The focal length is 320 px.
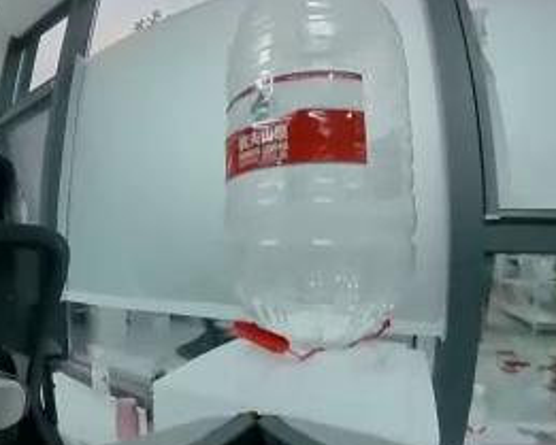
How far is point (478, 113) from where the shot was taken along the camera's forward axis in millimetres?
709

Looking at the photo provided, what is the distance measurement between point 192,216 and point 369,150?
81.7cm

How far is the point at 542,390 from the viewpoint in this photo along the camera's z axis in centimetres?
65.7

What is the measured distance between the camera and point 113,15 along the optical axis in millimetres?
1403

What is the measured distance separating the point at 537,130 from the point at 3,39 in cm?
292.4

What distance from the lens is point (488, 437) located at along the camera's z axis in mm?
676

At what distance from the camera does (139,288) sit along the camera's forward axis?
1113 mm

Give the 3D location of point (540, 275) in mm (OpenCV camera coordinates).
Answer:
(664, 116, 688)

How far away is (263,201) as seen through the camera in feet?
1.090

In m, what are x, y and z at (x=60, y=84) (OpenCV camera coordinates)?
(-1.048, -0.710, 1.355)

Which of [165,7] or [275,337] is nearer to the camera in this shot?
[275,337]

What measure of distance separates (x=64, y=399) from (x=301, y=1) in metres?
1.349

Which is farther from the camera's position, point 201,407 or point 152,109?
point 152,109

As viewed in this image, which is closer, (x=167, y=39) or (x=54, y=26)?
(x=167, y=39)

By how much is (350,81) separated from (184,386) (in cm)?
35.0

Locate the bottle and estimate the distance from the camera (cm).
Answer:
(318,162), 30.8 cm

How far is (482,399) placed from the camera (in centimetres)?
65.6

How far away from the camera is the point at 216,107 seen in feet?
3.429
